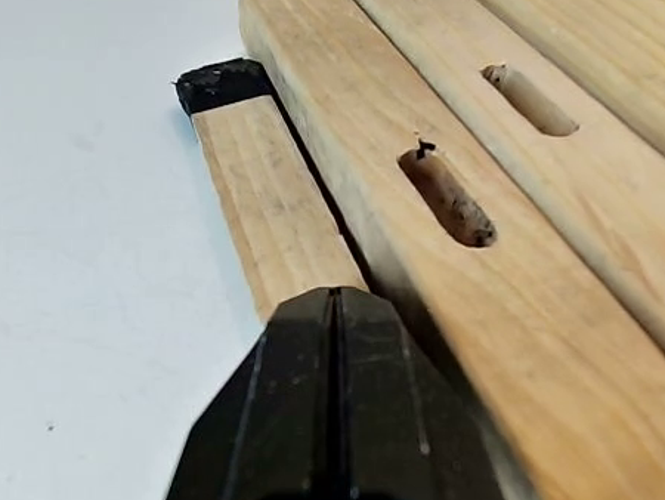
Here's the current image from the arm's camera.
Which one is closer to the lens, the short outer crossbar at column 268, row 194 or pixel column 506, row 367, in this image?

pixel column 506, row 367

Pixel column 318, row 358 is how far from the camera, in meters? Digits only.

0.071

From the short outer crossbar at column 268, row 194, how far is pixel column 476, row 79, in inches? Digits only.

2.5

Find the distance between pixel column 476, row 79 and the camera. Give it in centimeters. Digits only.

12.3

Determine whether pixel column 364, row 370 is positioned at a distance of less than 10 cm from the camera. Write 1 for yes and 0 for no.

1

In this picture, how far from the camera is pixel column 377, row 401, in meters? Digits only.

0.063

